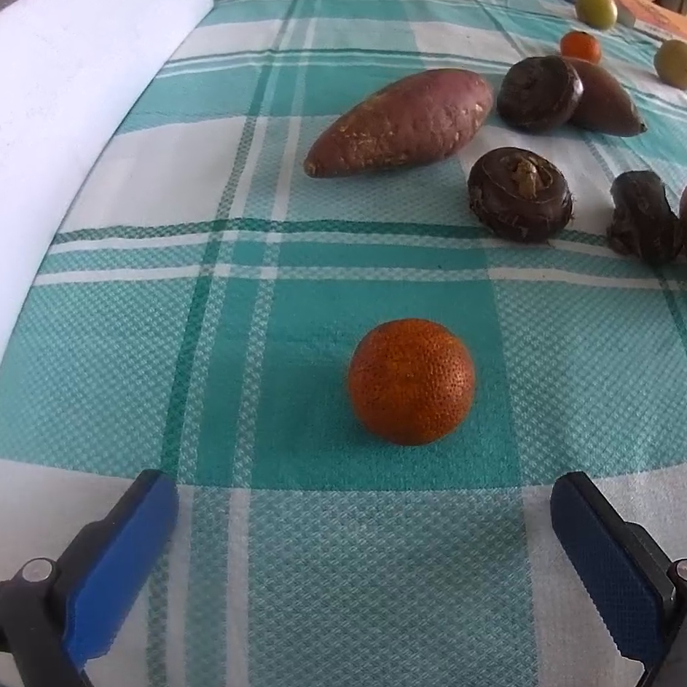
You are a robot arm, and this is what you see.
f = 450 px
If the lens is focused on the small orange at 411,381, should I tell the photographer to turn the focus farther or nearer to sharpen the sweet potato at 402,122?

farther

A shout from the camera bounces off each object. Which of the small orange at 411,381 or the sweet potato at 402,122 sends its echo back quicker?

the small orange

